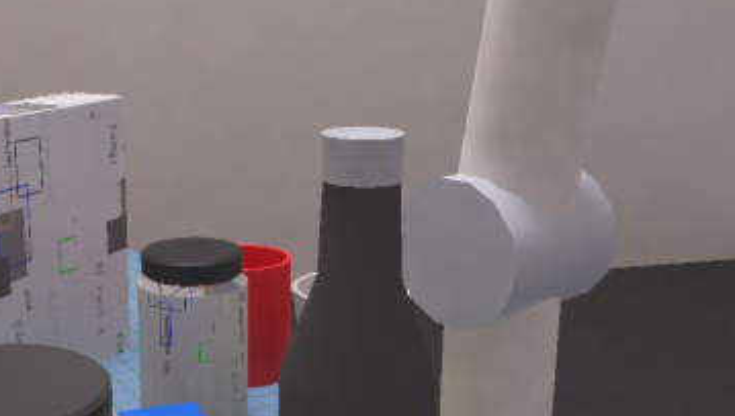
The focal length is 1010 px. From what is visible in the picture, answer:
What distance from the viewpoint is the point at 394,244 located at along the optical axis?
1.209ft

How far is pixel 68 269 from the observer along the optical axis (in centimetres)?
69.4

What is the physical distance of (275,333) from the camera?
2.344 feet

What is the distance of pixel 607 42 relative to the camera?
465 mm
